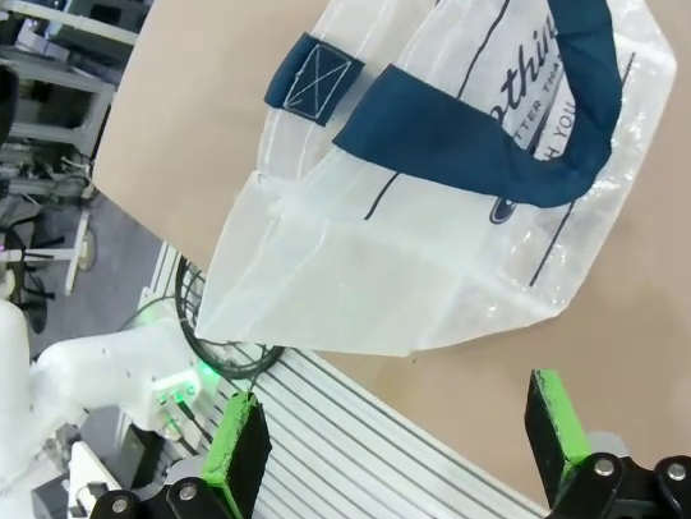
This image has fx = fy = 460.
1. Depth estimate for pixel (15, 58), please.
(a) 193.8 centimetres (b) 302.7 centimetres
(a) 193.8 centimetres
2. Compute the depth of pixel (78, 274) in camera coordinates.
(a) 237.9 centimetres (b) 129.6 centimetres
(a) 237.9 centimetres
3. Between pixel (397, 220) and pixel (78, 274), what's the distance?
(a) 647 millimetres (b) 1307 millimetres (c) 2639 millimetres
(c) 2639 millimetres
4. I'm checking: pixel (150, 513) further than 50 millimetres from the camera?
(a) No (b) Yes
(b) Yes
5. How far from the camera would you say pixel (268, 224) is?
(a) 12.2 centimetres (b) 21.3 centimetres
(b) 21.3 centimetres
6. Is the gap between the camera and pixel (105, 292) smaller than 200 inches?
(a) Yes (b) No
(a) Yes
